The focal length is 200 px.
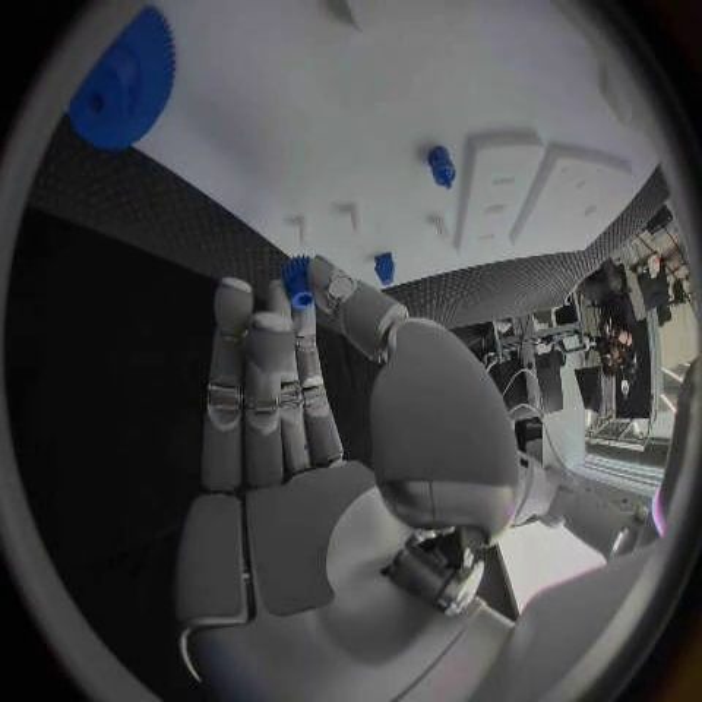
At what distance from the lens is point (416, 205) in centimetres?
13.3

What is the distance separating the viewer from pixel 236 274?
198mm

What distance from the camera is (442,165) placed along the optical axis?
8.6 centimetres

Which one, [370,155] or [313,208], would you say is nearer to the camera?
[370,155]

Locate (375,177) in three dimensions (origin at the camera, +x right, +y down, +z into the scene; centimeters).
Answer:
(2.0, -9.1, 11.0)

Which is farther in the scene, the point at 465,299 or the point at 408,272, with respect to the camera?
the point at 465,299

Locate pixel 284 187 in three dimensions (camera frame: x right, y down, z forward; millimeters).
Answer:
(-40, -85, 109)

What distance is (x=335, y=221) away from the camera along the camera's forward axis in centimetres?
14.6

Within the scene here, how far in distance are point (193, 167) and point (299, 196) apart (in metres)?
0.07

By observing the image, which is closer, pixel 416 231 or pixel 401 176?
pixel 401 176

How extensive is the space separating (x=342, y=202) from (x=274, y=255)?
3.44 inches

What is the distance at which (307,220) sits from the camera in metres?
0.14

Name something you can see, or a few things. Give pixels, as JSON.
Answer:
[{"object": "blue gear", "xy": [120, 81]}]

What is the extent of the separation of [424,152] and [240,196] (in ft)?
0.40

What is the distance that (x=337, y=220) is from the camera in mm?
145

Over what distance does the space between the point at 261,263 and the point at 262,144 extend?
0.396ft

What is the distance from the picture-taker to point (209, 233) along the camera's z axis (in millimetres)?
132

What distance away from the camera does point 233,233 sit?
0.14 m
